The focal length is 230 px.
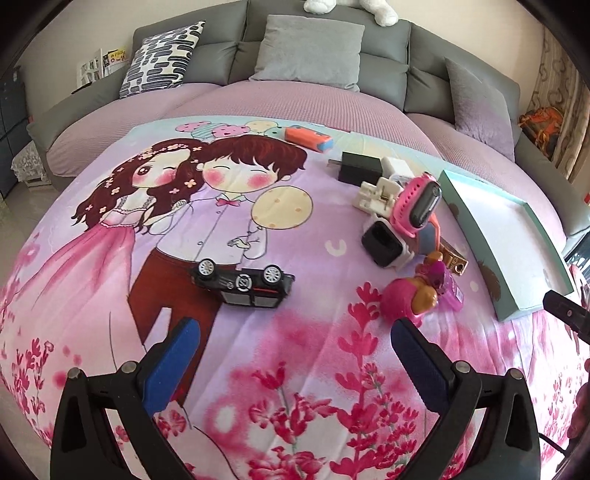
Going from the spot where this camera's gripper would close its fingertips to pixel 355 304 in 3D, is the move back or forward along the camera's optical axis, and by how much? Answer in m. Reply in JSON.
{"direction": "forward", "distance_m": 0.037}

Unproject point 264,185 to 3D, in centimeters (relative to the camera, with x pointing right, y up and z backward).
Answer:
(-3.3, 7.8, -24.6)

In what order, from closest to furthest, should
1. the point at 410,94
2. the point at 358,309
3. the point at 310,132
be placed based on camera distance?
the point at 358,309, the point at 310,132, the point at 410,94

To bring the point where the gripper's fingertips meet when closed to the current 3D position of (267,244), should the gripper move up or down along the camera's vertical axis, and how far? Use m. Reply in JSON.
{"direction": "up", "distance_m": 0.043}

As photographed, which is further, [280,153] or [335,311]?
[280,153]

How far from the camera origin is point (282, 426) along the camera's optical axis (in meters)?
0.11

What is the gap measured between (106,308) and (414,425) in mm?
250

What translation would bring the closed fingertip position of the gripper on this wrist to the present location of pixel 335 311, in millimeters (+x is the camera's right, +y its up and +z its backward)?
(31, -7, -31)

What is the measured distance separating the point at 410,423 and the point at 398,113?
80.1 centimetres

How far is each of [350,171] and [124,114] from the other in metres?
0.80

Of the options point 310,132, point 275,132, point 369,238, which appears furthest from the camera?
point 275,132

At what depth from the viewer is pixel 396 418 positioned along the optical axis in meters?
0.11

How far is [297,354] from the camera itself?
141 millimetres

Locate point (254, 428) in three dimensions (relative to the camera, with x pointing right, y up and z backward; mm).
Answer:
(-24, -105, -106)

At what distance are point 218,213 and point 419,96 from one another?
40.61 inches

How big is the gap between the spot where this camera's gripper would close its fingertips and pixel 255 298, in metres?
0.03

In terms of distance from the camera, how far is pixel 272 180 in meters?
0.25

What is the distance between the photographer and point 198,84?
723 mm

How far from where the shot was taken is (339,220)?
22.4cm

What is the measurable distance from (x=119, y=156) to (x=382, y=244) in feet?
1.33

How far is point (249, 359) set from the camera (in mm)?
135

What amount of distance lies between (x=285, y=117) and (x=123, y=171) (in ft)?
1.08

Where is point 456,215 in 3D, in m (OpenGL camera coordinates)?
(0.220, 0.052, -0.246)

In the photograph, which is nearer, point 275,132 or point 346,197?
point 346,197

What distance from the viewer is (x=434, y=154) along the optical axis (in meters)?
0.44

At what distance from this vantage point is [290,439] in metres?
0.10
